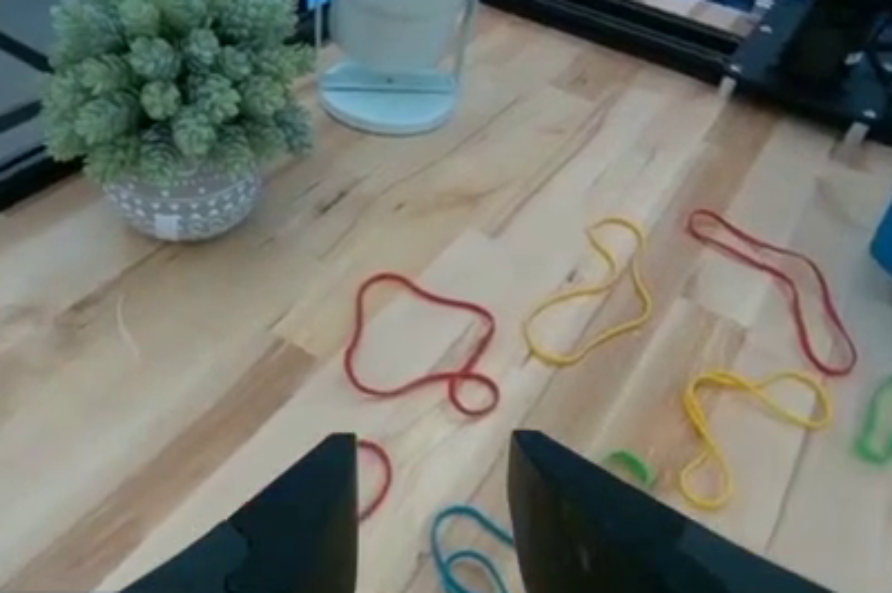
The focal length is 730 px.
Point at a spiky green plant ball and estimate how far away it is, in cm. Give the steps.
Location: (170, 99)
Opposite edges: (54, 67), (311, 67)
Span in pixels = 311 − 54 = 257 px
True span ≈ 12.9 cm
Distance from the camera = focal length × true span / span in pixels = 730 × 12.9 / 257 = 36.6 cm
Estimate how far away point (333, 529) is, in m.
0.08
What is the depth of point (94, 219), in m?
0.44
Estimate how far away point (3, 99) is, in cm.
202.3
